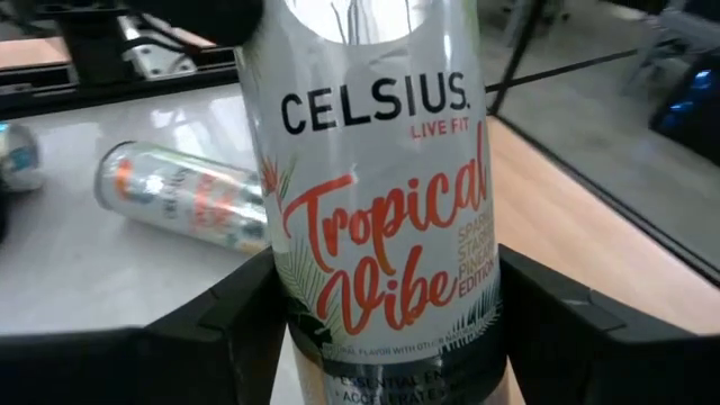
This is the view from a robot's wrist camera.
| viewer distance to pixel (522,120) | 2122 mm |
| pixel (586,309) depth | 65 mm |
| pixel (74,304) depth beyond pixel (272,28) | 161 mm |
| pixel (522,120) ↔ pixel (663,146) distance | 815 mm |
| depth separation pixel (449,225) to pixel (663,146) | 2011 mm |
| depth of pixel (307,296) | 77 mm |
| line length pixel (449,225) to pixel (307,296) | 33 mm |
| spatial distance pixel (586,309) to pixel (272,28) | 78 mm |
